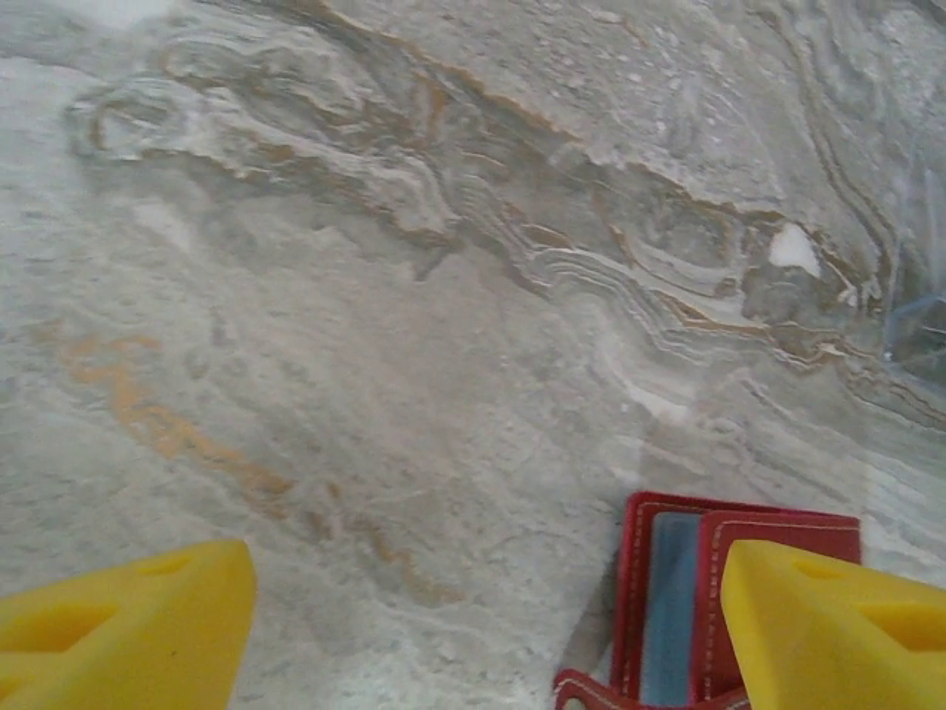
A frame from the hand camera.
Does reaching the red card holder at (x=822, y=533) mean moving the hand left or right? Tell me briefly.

It's right for the red card holder at (x=822, y=533).

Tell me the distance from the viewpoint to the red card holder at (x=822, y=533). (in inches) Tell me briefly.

About 6.5 in.

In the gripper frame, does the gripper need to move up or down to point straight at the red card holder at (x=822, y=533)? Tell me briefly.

It's down.

